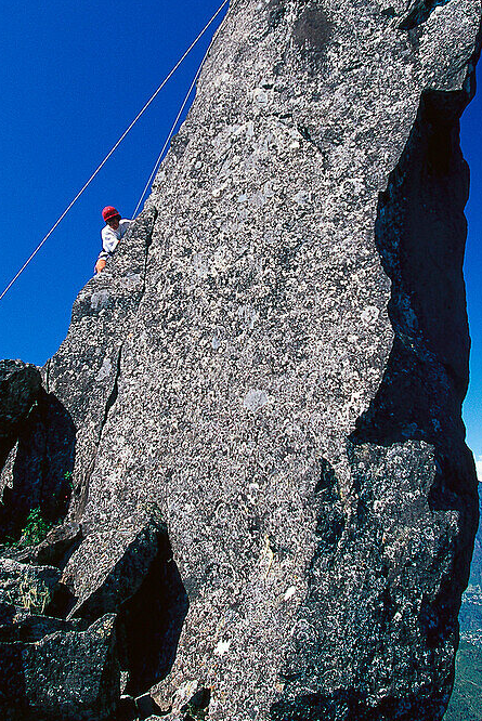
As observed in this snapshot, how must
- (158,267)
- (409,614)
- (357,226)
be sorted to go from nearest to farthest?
1. (409,614)
2. (357,226)
3. (158,267)

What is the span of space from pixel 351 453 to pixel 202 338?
2470mm

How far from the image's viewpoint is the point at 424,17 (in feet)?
26.2

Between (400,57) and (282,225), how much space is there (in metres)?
2.96

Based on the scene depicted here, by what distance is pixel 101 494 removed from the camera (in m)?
7.90

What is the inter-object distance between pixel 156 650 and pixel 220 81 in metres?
7.86

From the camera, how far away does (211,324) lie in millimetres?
7887

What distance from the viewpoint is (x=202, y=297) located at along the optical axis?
807 centimetres

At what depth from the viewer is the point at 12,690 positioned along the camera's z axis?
606 centimetres

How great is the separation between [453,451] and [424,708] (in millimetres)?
2533

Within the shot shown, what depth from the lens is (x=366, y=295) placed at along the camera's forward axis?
278 inches

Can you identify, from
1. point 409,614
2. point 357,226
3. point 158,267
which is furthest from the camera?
point 158,267

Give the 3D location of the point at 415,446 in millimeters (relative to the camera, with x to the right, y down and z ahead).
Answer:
(1901, 904, 6757)

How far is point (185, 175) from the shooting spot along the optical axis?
896 cm

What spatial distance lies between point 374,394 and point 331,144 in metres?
3.47

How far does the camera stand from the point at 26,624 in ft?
20.7

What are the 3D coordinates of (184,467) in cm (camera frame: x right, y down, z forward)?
(-68, 124, 745)

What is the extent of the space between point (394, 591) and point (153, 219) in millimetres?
6138

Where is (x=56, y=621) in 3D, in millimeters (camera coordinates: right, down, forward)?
(-1847, 2572, 6450)

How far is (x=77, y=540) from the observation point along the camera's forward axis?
769 centimetres

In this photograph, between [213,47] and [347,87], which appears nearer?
[347,87]

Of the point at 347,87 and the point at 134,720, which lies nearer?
the point at 134,720
